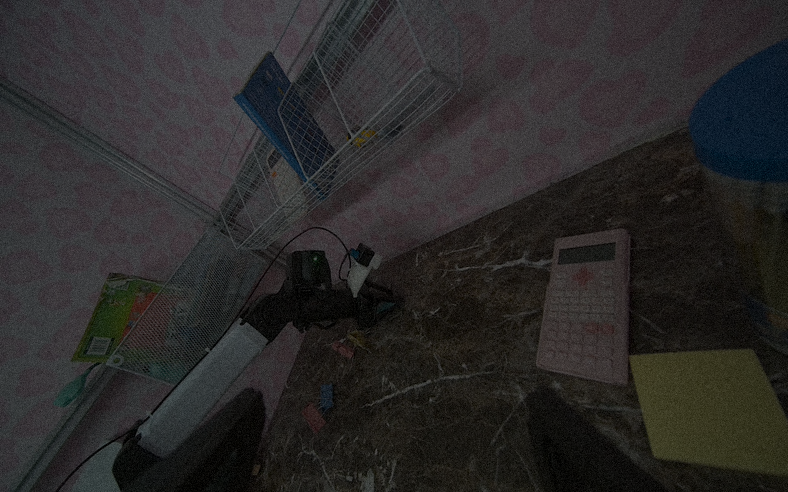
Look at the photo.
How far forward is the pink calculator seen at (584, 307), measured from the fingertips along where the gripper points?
Approx. 18.3 cm.
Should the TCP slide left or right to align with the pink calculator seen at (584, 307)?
Right, that's it.
